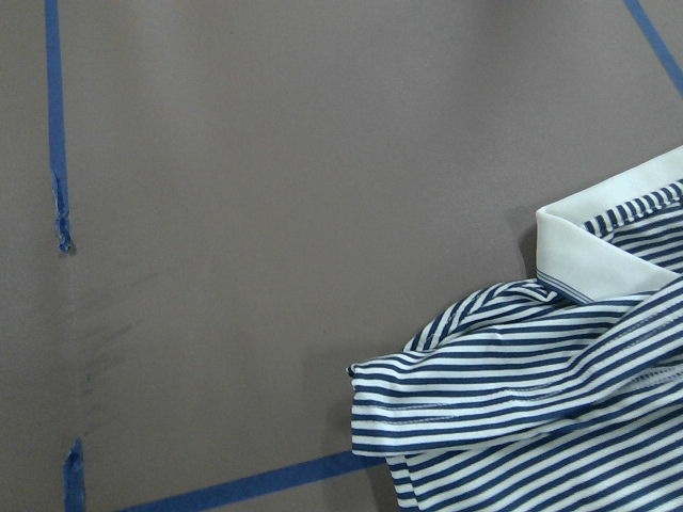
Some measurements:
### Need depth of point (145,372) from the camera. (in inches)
About 10.2 inches.

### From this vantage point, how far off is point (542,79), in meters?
About 0.329 meters from the camera.

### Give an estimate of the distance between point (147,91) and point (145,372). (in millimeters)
That's roughly 184 millimeters.

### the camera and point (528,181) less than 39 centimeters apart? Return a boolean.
true

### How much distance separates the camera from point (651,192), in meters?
Approximately 0.292 meters.

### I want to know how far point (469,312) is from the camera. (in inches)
I'd say 10.3 inches.

